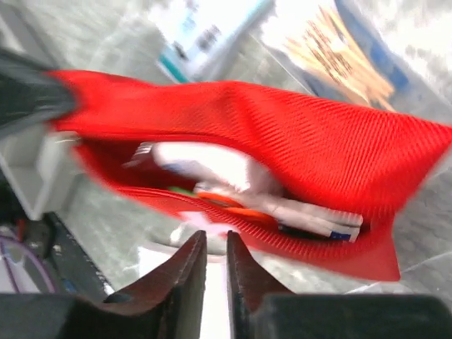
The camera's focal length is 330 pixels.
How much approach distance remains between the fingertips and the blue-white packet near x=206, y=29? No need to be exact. Approx. 16 centimetres.
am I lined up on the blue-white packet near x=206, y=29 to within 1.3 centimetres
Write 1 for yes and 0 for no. 0
